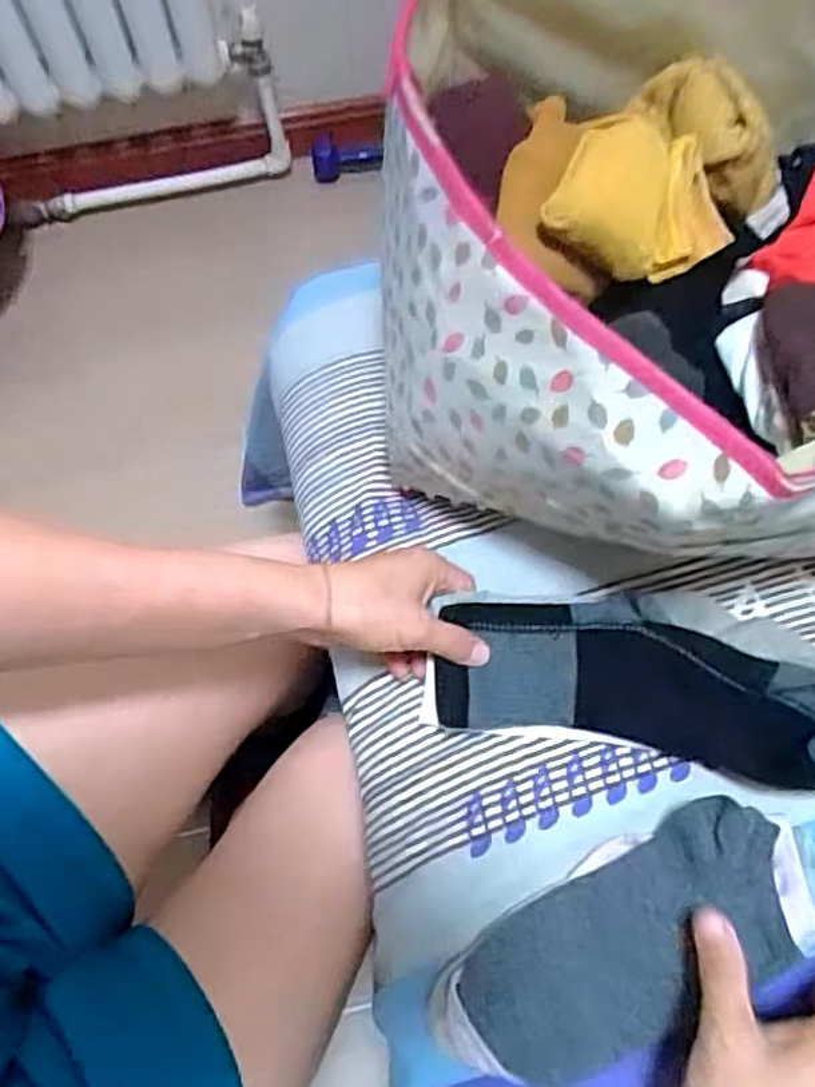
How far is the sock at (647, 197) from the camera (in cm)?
44.4
